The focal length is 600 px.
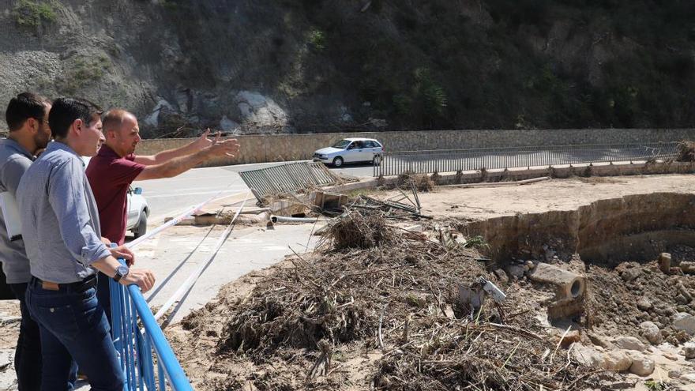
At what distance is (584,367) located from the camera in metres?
6.10

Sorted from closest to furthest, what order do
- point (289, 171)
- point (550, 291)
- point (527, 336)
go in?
point (527, 336), point (550, 291), point (289, 171)

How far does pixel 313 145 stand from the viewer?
1158 inches

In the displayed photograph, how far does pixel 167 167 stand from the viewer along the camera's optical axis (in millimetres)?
4461

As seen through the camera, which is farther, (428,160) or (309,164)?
(428,160)

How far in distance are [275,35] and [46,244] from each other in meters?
34.7

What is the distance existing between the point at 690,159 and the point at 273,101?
68.4ft

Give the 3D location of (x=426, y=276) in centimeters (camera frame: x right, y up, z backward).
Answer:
(105, -106, -791)

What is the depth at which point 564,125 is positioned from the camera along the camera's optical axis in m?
41.0

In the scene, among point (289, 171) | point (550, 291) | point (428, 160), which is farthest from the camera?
point (428, 160)

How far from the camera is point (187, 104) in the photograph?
31406 millimetres

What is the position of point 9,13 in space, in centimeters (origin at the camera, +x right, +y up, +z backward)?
(-1631, 877, -2897)

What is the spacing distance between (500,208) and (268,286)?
971 cm

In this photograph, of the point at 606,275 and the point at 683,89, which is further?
the point at 683,89

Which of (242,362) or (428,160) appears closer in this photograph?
(242,362)

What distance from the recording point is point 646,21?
4928 cm

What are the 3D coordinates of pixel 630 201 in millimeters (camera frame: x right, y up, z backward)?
(8882, -198, -18812)

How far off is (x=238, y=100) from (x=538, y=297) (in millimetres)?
23700

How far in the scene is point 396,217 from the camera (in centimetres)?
1304

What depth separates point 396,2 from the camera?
42844mm

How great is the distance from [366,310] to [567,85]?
4131 centimetres

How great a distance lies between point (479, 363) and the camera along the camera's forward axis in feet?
17.6

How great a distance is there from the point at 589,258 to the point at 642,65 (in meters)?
34.6
